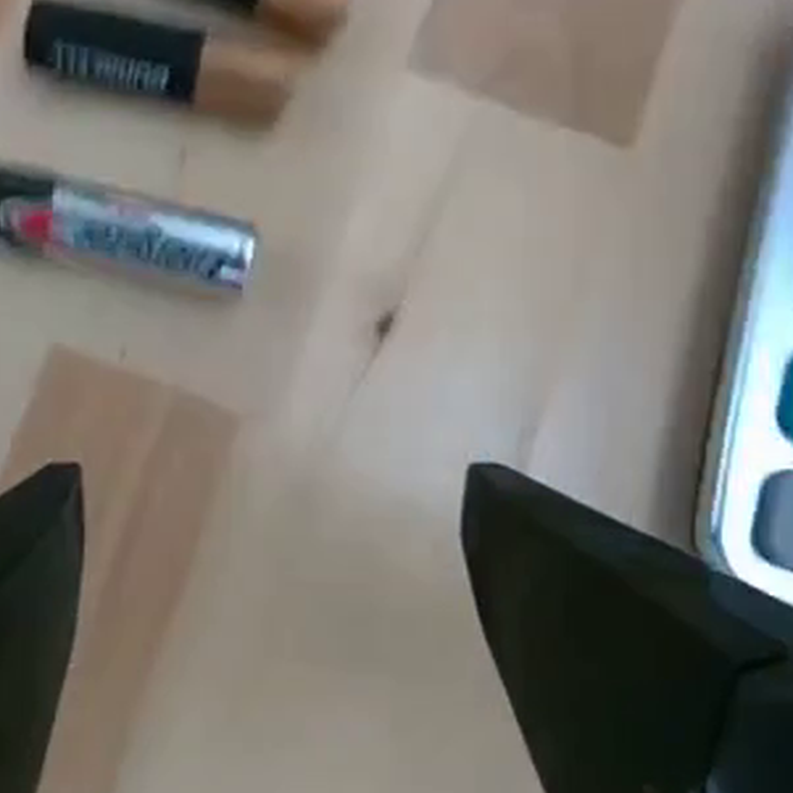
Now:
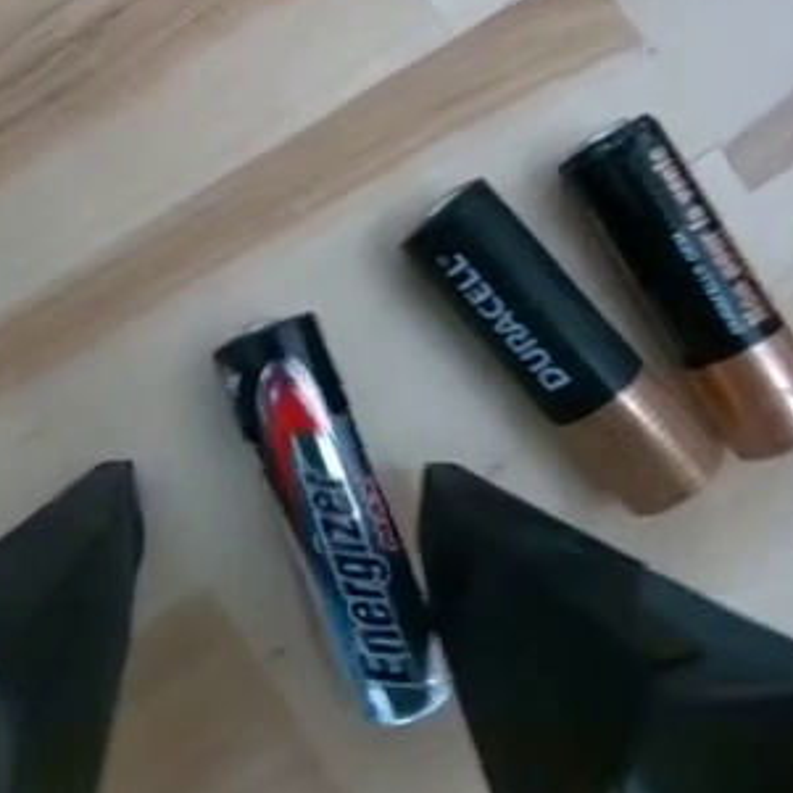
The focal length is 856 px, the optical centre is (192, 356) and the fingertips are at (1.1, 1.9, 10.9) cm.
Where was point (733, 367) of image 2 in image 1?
out of view
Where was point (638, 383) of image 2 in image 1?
[207, 48]
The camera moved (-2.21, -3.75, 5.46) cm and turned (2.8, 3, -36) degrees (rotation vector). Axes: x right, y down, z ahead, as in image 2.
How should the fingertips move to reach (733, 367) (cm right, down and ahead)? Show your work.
Same point in image 1: out of view, so can't triangulate
Depth by eye ≈ 9.8 cm
Right of the camera = (x - centre x) * depth / focal length = (733 - 192) * 9.8 / 856 = 6.2 cm
Down from the camera = (y - centre y) * depth / focal length = (367 - 356) * 9.8 / 856 = 0.1 cm
Offset = (right, down, depth) - fingertips = (6.2, 0.1, 9.8) - (1.1, 1.9, 10.9) = (5.1, -1.8, -1.1) cm
If I closed now, would that point be between the fingertips? no
